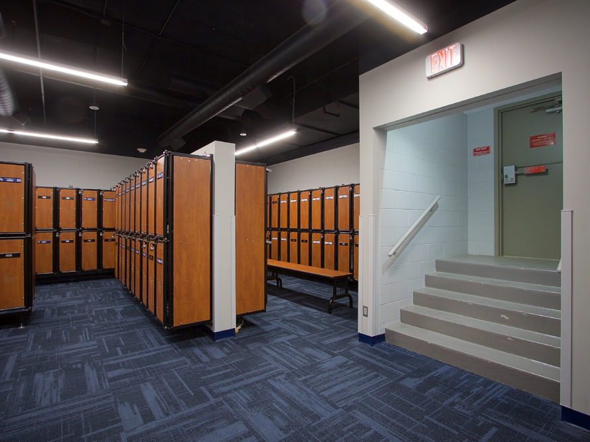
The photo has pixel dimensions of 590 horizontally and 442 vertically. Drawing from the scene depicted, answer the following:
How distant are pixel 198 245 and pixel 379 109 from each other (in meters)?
2.51

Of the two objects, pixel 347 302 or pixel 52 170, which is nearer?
pixel 347 302

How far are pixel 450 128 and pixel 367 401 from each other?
3.92m

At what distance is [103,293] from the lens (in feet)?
18.2

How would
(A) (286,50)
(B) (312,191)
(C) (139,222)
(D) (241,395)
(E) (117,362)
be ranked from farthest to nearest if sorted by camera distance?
(B) (312,191), (C) (139,222), (A) (286,50), (E) (117,362), (D) (241,395)

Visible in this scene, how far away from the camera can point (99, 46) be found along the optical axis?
4151mm

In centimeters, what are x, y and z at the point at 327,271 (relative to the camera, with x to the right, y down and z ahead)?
(57, 89, 516)

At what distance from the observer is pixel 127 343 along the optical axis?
329 cm

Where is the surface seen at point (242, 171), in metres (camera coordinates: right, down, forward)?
(-0.66, -0.62, 3.68)

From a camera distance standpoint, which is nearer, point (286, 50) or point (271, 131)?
point (286, 50)

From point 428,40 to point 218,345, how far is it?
3721mm

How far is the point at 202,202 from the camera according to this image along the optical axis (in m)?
3.37

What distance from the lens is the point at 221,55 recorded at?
4.42 meters

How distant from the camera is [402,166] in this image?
3.51m

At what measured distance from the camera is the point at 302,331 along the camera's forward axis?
362cm

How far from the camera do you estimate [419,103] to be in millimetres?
2767

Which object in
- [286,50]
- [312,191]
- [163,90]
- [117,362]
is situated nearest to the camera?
[117,362]

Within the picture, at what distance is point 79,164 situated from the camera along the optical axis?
26.0 feet

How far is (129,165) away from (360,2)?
8.26 meters

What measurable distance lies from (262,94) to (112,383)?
4.29m

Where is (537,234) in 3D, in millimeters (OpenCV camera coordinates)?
(3361, 183, 4073)

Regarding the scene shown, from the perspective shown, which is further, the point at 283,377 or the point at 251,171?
the point at 251,171

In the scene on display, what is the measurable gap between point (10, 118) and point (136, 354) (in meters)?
5.71
